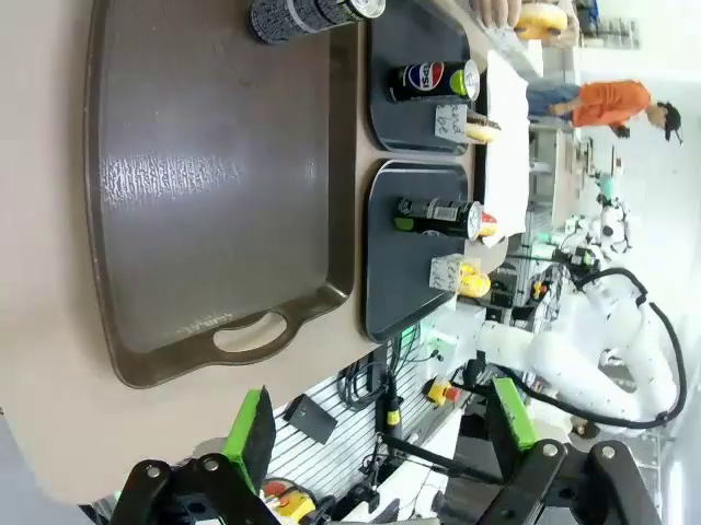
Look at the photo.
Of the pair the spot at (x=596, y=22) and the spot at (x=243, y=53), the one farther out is the spot at (x=596, y=22).
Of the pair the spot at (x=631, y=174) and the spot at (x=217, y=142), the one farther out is the spot at (x=631, y=174).
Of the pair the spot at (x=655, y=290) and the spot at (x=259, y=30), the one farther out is the spot at (x=655, y=290).
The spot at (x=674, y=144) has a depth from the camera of 3.4 metres.
